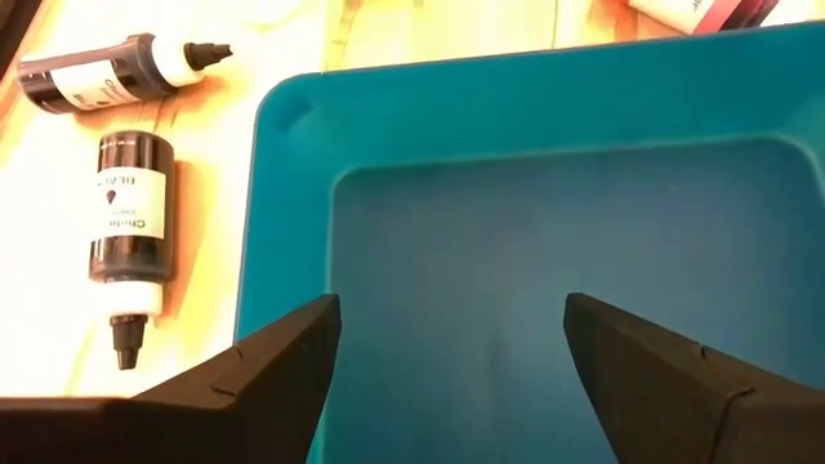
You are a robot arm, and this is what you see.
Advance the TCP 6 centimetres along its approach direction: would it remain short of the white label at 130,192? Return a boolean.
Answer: true
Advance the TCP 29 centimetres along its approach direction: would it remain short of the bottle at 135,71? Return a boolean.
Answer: false
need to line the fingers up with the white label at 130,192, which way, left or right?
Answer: My answer: left.
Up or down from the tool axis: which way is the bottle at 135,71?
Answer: Move up.
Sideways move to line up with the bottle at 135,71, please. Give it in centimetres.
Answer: Should be 17.0 centimetres left.
